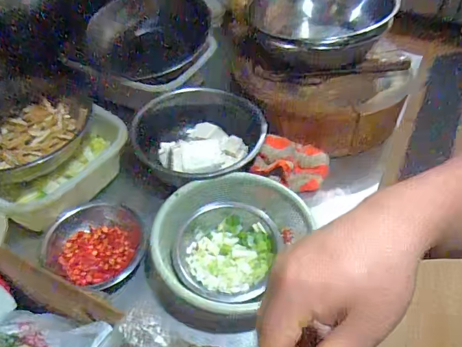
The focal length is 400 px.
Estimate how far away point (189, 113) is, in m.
0.73
